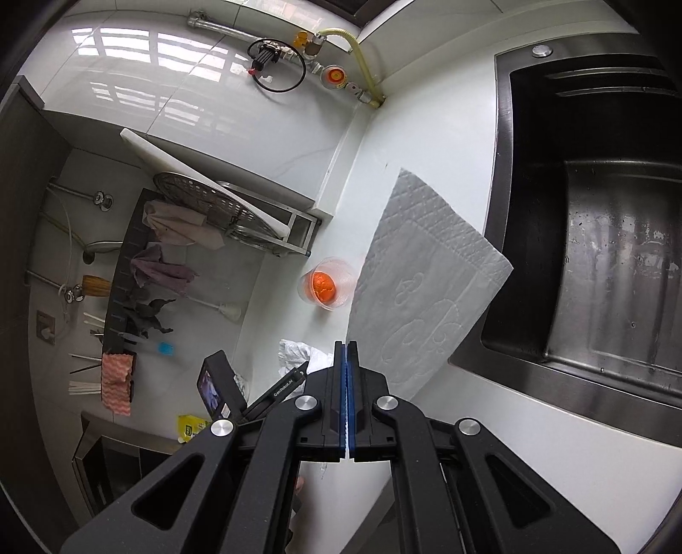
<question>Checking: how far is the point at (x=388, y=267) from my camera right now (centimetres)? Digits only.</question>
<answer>12.8</answer>
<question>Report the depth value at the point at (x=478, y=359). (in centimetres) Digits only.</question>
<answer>17.6</answer>
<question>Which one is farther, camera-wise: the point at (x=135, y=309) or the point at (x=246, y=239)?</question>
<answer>point at (x=246, y=239)</answer>
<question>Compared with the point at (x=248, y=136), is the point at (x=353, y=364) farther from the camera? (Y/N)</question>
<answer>N</answer>
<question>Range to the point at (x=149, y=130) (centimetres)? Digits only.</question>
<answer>30.3</answer>
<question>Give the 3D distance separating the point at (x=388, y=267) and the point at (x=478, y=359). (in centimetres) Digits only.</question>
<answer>11.3</answer>
